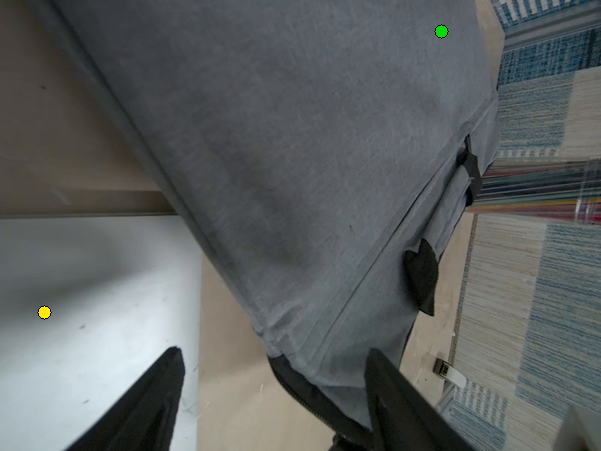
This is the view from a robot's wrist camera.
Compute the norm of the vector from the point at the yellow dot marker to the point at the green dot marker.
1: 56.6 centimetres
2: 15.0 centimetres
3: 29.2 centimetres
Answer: 3
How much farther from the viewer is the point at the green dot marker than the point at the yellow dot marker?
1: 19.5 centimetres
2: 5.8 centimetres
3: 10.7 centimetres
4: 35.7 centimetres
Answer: 3
